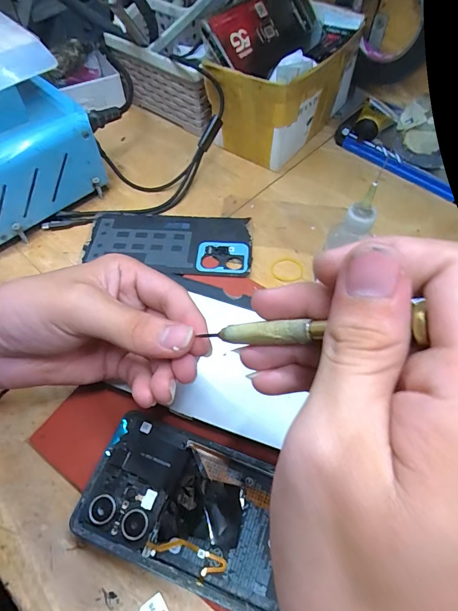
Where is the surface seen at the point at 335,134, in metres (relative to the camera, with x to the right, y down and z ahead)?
(0.128, -0.206, 0.419)

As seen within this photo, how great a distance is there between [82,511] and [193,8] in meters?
0.480

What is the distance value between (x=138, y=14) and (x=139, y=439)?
1.497 ft

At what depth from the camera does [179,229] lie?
339 millimetres

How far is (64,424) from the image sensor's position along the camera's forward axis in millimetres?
244

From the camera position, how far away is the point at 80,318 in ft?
0.572

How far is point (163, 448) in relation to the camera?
0.744 feet

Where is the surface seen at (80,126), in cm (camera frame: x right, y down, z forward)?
(-13.2, -15.9, 30.9)

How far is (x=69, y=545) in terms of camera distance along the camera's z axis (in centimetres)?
21.2

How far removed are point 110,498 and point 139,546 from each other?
31mm

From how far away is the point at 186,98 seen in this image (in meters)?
0.390

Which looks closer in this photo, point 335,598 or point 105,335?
point 335,598

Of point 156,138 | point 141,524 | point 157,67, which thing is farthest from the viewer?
point 156,138

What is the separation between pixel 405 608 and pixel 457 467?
0.034 metres

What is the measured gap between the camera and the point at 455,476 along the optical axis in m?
0.075

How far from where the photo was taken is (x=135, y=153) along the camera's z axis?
1.351 ft

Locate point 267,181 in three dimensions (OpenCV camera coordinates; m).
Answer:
(0.043, -0.136, 0.382)

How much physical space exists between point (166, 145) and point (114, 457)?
1.148 feet

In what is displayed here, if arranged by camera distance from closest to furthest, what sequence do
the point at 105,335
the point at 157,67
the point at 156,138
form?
1. the point at 105,335
2. the point at 157,67
3. the point at 156,138

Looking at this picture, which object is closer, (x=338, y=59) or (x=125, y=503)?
(x=125, y=503)

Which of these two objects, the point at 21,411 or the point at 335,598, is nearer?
the point at 335,598

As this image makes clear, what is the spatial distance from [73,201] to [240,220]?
170 millimetres

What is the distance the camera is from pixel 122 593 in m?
0.199
